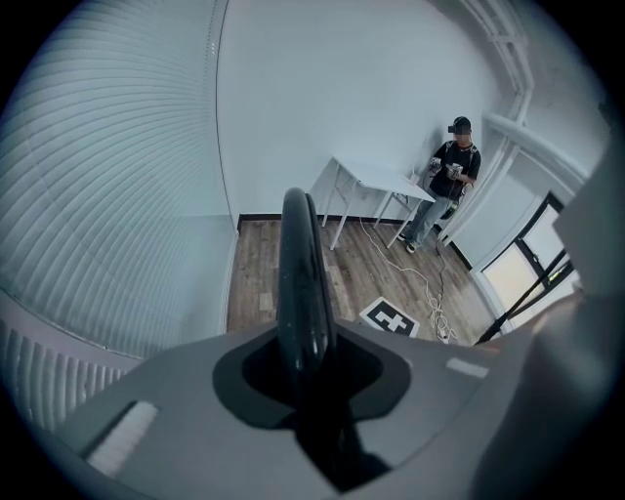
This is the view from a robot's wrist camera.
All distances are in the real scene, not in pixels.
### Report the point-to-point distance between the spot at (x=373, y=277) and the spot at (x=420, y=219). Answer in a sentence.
The Euclidean distance from the spot at (x=373, y=277) to the spot at (x=420, y=219) measures 0.85 meters.

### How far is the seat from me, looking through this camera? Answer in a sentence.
This photo doesn't show any seat.

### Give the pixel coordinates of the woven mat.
I don't see the woven mat anywhere in the frame.

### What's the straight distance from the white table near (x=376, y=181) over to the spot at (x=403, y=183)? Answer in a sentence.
The distance separating the white table near (x=376, y=181) and the spot at (x=403, y=183) is roughly 0.37 meters.

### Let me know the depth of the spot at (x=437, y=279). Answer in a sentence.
The spot at (x=437, y=279) appears at a camera distance of 1.32 meters.

